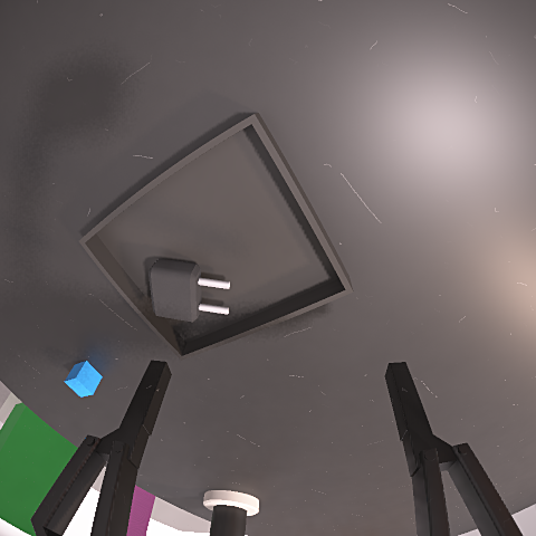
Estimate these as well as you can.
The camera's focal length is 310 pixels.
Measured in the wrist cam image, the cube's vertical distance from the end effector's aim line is 8.5 cm down.
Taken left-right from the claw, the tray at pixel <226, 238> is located 3.0 cm left.
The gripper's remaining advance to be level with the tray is 5.8 cm.
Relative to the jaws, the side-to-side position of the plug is 5.5 cm left.
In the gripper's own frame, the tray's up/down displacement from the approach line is 4.4 cm up.
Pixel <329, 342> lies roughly 7.8 cm from the fingertips.
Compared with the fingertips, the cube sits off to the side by 18.0 cm left.
